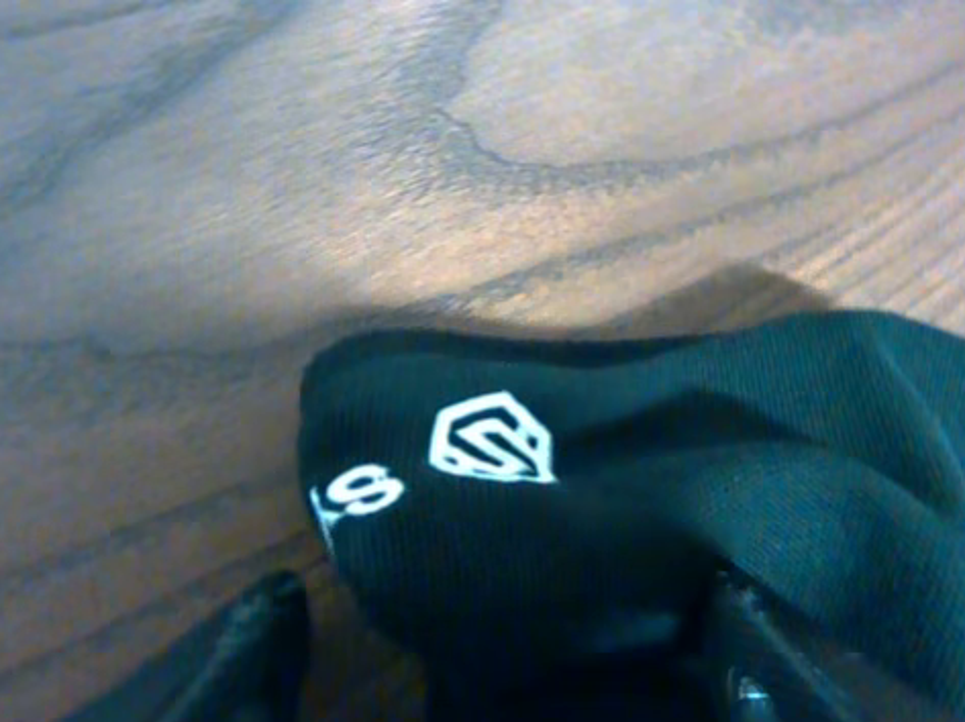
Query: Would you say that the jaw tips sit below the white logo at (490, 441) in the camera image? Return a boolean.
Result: True.
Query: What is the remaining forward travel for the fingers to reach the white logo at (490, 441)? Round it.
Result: Still 1 centimeter.
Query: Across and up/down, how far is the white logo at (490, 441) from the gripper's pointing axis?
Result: It's 0.1 cm to the left and 2.1 cm up in the gripper's frame.
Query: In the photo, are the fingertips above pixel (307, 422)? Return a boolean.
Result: False.
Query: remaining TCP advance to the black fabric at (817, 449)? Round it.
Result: 1 centimeter or so.
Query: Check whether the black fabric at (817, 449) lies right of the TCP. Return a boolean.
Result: True
